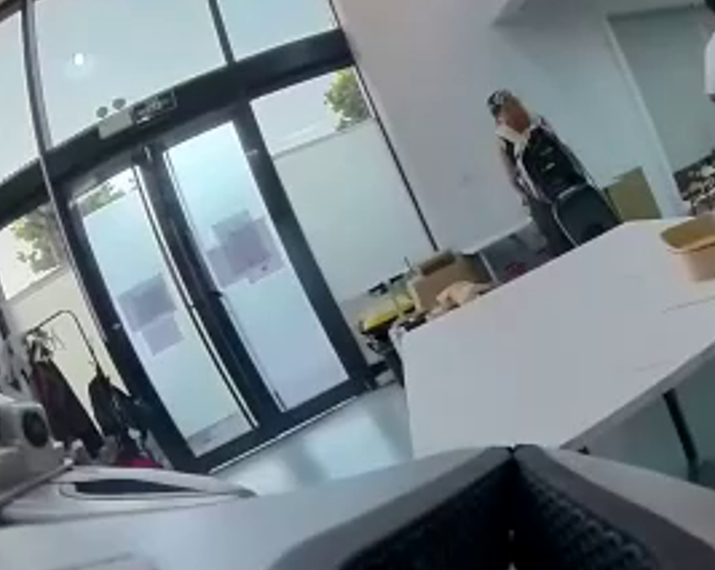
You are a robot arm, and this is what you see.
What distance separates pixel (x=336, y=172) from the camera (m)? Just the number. 3.31
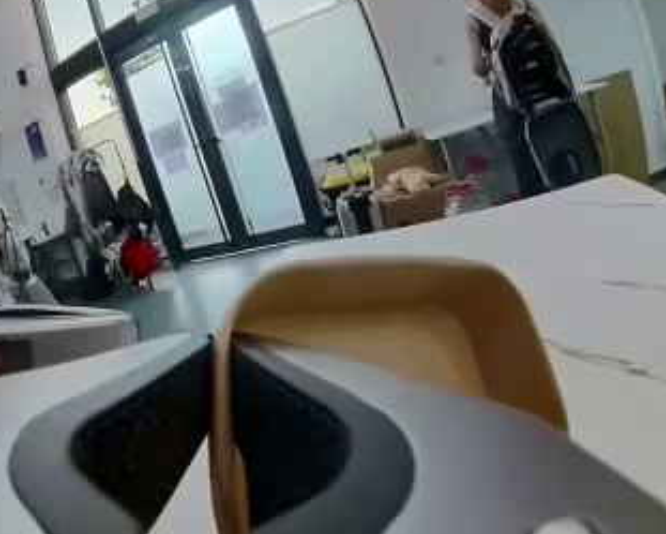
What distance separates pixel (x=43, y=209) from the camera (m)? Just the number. 2.88
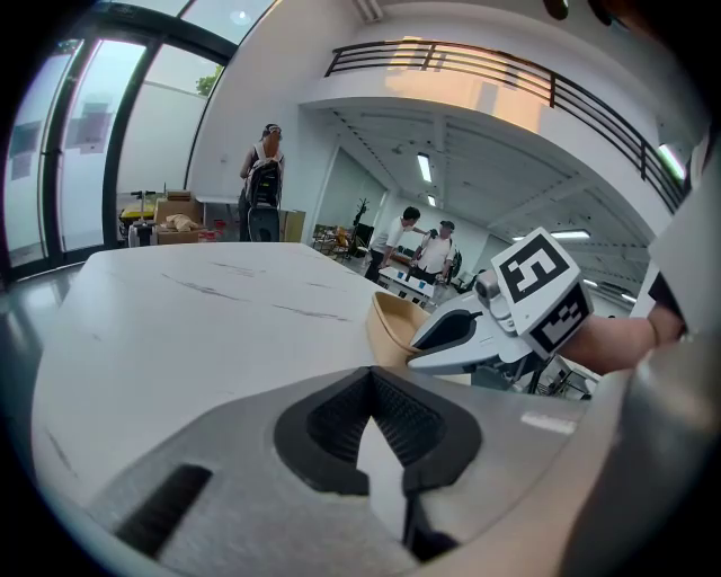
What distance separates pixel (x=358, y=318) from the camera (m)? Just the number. 0.33
